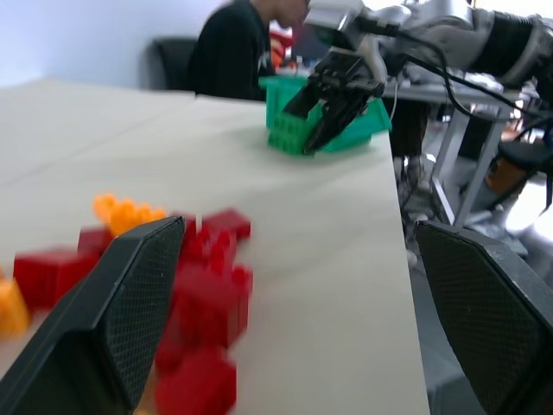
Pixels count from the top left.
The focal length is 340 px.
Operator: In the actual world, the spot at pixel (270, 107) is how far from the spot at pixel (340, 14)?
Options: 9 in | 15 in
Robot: 9 in
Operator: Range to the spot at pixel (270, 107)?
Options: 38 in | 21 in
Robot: 21 in
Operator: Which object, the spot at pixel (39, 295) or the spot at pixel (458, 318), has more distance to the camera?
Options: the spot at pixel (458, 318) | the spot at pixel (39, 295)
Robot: the spot at pixel (39, 295)
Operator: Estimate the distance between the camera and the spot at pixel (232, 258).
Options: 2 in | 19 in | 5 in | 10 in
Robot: 10 in
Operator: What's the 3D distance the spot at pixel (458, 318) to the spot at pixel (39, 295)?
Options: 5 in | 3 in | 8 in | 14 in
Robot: 8 in
